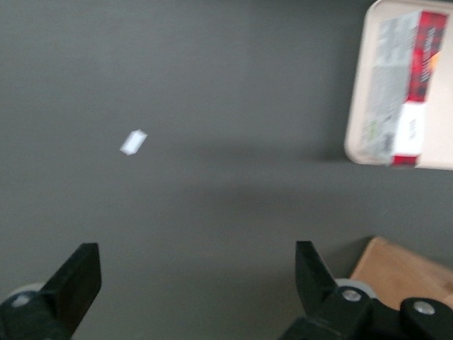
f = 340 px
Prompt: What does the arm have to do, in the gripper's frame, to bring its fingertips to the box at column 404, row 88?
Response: right 27.2 centimeters, up 6.7 centimeters and forward 31.9 centimeters

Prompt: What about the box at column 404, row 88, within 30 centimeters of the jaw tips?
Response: nope

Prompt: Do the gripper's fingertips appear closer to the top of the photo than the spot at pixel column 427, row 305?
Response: yep

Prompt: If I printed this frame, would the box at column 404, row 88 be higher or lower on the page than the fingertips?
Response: higher

